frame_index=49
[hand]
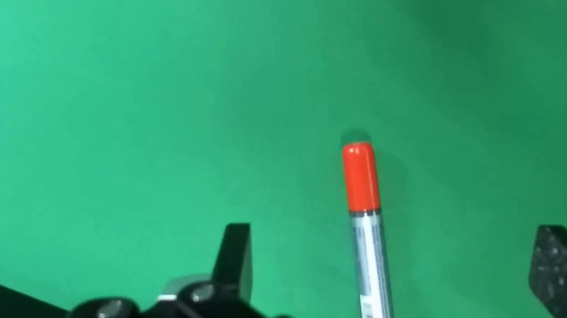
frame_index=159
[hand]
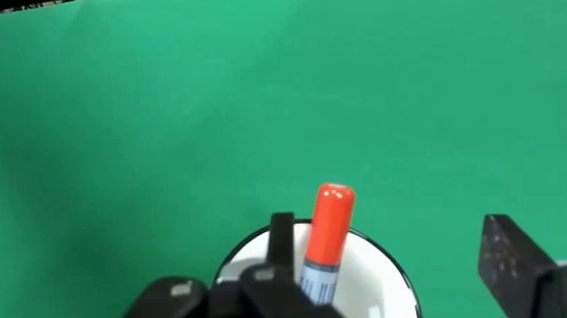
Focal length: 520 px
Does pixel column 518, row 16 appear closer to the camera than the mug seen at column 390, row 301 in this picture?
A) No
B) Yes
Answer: A
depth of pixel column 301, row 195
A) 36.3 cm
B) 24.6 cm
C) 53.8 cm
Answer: A
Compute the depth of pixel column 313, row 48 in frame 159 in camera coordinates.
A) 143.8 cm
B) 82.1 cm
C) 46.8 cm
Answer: C
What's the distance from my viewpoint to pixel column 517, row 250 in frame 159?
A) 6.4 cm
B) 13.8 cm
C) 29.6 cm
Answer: B
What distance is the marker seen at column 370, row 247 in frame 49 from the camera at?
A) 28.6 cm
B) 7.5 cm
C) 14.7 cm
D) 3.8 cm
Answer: A
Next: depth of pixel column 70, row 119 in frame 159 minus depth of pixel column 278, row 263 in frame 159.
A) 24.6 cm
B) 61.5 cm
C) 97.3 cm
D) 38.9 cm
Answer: A
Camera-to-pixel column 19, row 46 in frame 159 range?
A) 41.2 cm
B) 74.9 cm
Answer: A
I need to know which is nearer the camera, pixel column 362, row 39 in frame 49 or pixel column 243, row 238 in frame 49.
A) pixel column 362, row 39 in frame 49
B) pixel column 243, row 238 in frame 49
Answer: B
